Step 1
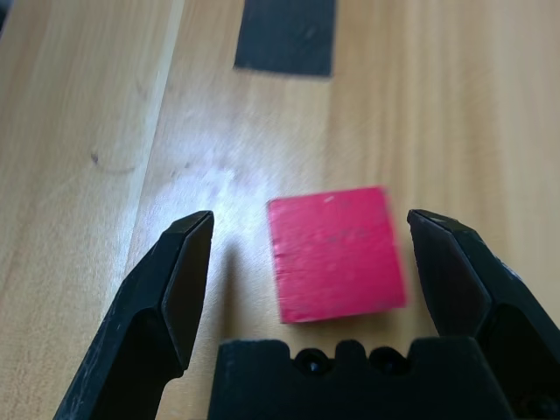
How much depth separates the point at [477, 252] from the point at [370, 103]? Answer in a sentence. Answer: The point at [370, 103] is more remote from the camera than the point at [477, 252] by 7.4 centimetres.
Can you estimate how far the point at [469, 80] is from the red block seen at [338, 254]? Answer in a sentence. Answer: The estimated distance from the point at [469, 80] to the red block seen at [338, 254] is 12.5 centimetres.
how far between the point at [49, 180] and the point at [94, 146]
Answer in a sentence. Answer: The distance from the point at [49, 180] to the point at [94, 146] is 2.4 centimetres.
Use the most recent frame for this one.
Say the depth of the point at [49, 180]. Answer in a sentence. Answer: In camera coordinates, the point at [49, 180] has a depth of 15.3 centimetres.
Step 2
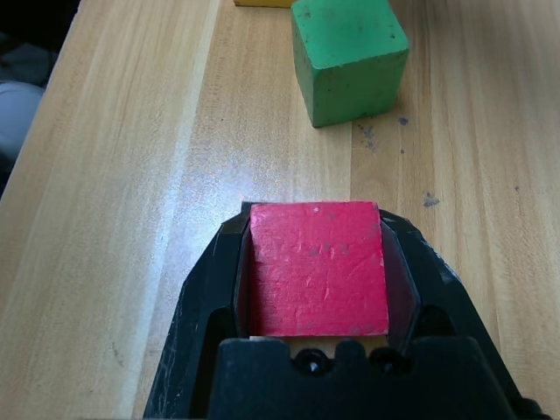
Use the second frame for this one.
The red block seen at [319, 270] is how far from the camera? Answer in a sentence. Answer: The camera sees the red block seen at [319, 270] at a depth of 10.2 centimetres.
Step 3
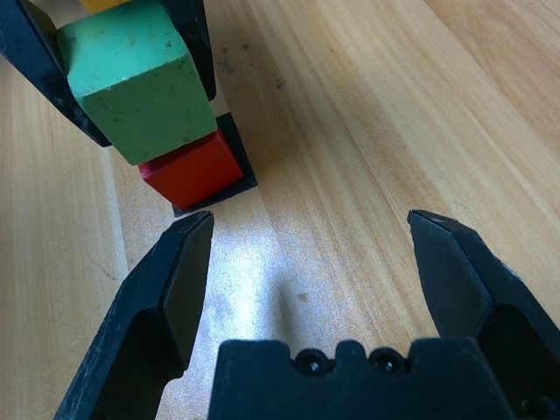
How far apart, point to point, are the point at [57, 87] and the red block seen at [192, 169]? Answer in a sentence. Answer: A straight line from the point at [57, 87] to the red block seen at [192, 169] would be 6.4 centimetres long.
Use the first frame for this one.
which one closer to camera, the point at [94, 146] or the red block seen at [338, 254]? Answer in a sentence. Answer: Of the two, the point at [94, 146] and the red block seen at [338, 254], the one nearest the camera is the red block seen at [338, 254].
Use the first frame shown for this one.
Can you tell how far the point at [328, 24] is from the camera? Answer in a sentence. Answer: Seen from the camera, the point at [328, 24] lies at a depth of 17.7 centimetres.
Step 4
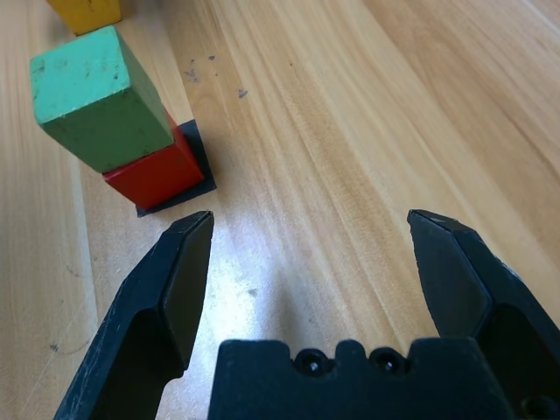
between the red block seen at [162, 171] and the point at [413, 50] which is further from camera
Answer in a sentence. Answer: For the red block seen at [162, 171] versus the point at [413, 50], the deeper object is the point at [413, 50].
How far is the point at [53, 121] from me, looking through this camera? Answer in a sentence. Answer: From where the picture was taken, the point at [53, 121] is about 13.1 centimetres away.
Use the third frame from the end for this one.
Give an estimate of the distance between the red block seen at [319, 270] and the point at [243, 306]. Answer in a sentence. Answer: From the red block seen at [319, 270] to the point at [243, 306] it is 2.5 centimetres.
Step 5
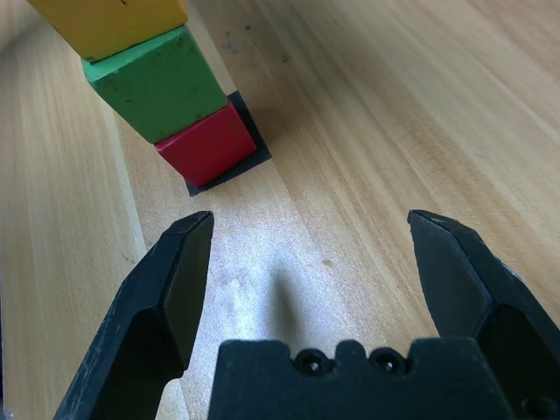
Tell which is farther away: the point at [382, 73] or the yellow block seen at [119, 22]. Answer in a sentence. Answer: Of the point at [382, 73] and the yellow block seen at [119, 22], the one sitting further away is the point at [382, 73].
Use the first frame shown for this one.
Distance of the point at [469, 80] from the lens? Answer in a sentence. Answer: The distance between the lens and the point at [469, 80] is 16.6 centimetres.
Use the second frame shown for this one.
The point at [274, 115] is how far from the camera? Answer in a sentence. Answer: The point at [274, 115] is at a depth of 17.6 centimetres.
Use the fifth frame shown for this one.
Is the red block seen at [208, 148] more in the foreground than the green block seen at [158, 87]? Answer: no
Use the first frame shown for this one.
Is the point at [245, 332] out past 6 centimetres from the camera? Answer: yes
